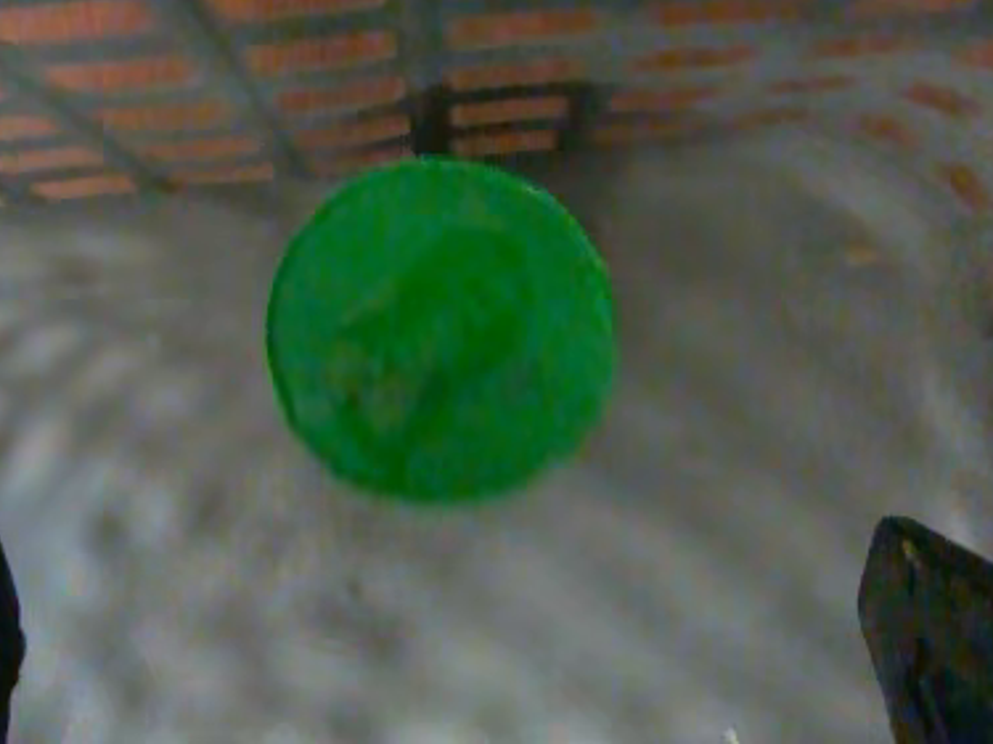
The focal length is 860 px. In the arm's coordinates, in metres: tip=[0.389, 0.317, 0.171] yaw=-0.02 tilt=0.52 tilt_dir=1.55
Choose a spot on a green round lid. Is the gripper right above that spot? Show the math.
Green round lid: pixel (438, 311)
Where the gripper would land: (439, 476)
Gap right in the picture ≈ -0.001 m
Gap up in the picture ≈ 0.030 m
Picture right, in the arm's axes = (cos(yaw), sin(yaw)) = (cos(-0.02), sin(-0.02)) = (1.000, -0.020)
Picture up, in the arm's axes = (-sin(yaw), cos(yaw)) = (0.020, 1.000)
Move = gap right * picture right + gap up * picture up = -0.001 * (1.000, -0.020) + 0.030 * (0.020, 1.000) = (0.000, 0.030) m
New position = tip + move = (0.389, 0.317) + (0.000, 0.030) = (0.389, 0.347) m
Distance to move = sqrt(0.000^2 + 0.030^2) = 0.030 m
Lined up (within 0.02 m)? 0.030 >= 0.02, so no
